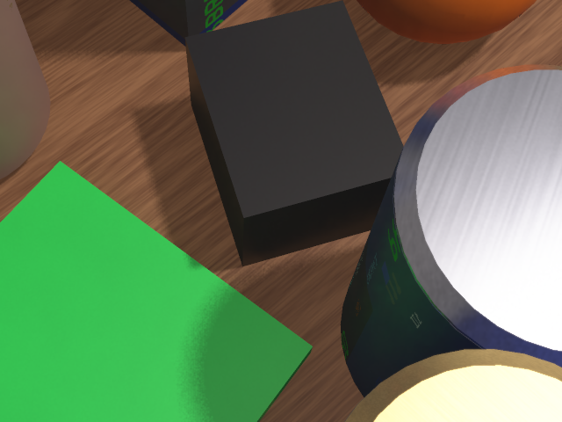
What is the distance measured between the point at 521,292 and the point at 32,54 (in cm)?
18.0

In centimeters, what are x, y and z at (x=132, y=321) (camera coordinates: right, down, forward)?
(-4.7, 3.5, 27.1)

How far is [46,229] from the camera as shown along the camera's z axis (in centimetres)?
28.2

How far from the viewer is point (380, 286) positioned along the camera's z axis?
20.6cm

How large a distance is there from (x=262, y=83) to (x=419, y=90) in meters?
0.08

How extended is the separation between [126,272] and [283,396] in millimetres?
65

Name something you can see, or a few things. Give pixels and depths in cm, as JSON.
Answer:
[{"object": "block", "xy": [292, 129], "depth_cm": 26.2}]

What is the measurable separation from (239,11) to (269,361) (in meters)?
0.14

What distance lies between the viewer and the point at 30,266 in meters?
0.28

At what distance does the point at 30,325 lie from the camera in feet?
0.88

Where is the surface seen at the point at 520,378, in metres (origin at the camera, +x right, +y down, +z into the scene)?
(0.043, 0.030, 0.154)

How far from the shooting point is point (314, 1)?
33.4 centimetres

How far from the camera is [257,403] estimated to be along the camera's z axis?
0.862 feet

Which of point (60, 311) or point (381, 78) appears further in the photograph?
point (381, 78)

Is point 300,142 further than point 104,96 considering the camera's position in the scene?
No

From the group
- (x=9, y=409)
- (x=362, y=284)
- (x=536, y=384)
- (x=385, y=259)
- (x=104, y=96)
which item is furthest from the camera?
(x=104, y=96)

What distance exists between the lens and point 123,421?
25.9 centimetres

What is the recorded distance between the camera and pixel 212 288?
0.28 m
